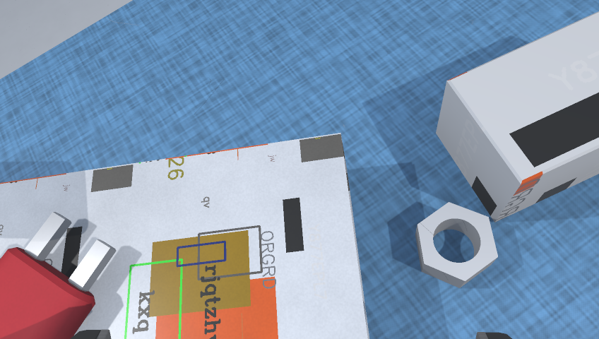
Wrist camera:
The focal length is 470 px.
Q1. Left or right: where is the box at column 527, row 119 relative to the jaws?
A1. Right, judging by the image.

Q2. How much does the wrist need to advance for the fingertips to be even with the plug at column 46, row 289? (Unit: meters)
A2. Approximately 0.027 meters.

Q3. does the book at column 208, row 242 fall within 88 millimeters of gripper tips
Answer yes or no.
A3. Yes

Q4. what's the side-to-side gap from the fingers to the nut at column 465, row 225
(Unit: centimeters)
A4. Best guess: 6.4 centimeters to the right.

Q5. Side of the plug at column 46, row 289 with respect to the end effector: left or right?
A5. Easy: left.

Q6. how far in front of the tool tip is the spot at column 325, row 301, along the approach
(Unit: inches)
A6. 1.0 inches forward.

